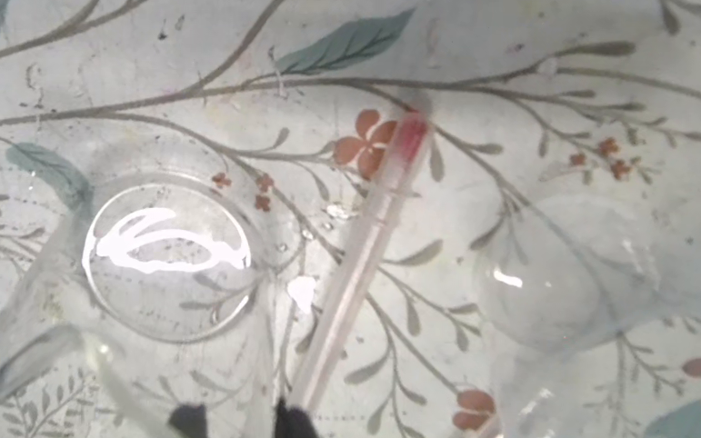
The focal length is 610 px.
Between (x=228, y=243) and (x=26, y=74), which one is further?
(x=228, y=243)

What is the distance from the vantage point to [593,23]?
0.128m

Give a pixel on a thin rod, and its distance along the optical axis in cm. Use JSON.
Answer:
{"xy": [351, 278], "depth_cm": 15.3}

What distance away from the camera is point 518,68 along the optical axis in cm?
13.1

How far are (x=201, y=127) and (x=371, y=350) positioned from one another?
0.224 ft

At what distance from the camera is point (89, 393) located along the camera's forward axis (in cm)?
16.1

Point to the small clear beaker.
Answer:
[76,393]

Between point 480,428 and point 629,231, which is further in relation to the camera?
point 480,428

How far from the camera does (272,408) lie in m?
0.167

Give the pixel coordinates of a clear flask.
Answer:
[645, 373]

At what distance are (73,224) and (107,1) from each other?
52 millimetres

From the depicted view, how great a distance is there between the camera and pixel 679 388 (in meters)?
0.173

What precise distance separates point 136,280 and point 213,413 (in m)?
0.038

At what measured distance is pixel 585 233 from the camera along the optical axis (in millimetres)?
151

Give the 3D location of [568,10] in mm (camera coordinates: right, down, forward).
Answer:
(42, -39, 126)

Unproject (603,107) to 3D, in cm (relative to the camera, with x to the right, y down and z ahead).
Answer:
(5.1, -2.3, 13.7)

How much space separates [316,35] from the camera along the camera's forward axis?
124 millimetres

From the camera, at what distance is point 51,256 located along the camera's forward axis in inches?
5.63

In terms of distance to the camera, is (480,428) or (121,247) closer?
(121,247)
